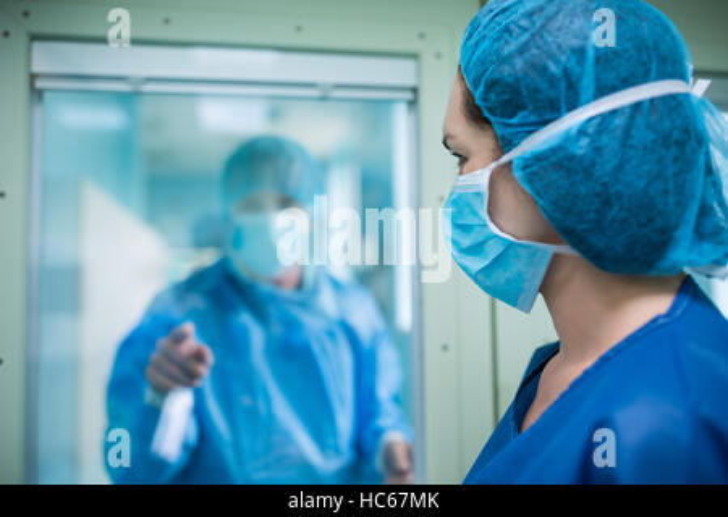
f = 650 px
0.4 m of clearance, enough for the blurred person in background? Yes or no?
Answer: No.
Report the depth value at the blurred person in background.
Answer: 1.40 m.
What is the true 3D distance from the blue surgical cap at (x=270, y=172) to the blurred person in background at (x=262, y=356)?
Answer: 0.42 m.
